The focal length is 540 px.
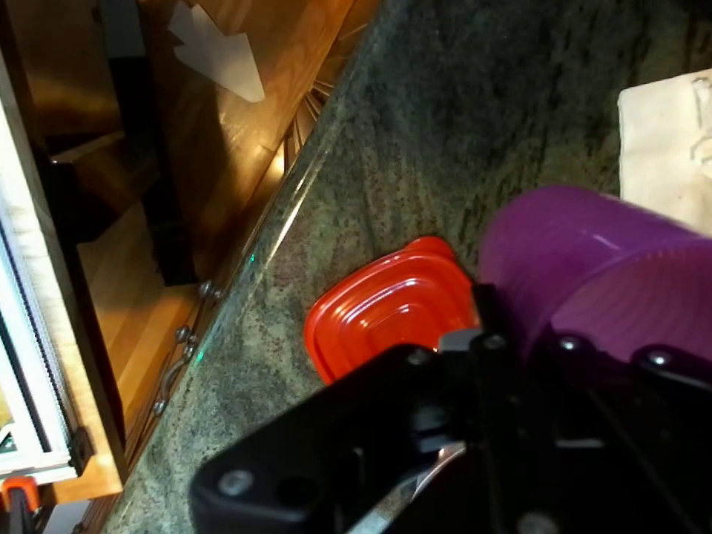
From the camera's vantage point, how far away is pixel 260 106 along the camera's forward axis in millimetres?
1311

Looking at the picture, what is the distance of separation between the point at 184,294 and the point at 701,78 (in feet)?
4.078

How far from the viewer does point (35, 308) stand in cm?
54.6

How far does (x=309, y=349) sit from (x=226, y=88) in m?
0.979

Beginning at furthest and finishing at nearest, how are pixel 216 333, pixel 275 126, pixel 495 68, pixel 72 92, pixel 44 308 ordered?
pixel 275 126
pixel 72 92
pixel 44 308
pixel 216 333
pixel 495 68

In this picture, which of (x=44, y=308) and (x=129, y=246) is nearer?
(x=44, y=308)

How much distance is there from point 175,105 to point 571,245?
1286 mm

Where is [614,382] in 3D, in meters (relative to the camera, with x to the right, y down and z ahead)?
(0.050, 0.022, 0.101)

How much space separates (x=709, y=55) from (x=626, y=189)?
0.127m

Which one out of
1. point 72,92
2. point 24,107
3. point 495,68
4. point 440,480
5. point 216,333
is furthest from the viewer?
point 72,92

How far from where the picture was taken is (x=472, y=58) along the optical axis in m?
0.418

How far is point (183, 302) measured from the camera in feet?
4.691

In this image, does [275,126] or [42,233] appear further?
[275,126]

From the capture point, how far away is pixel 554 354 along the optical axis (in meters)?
0.123

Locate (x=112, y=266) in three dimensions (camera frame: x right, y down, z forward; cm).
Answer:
(-57.9, -0.1, 135.4)

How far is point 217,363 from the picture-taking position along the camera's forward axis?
48.1cm

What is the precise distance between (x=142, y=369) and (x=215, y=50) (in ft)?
2.680

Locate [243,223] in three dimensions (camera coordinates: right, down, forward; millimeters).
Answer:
(-281, -110, 1404)

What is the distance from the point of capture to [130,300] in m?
1.394

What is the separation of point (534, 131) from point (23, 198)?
17.66 inches

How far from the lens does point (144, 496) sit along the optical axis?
0.520m

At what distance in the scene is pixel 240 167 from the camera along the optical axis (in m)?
1.354
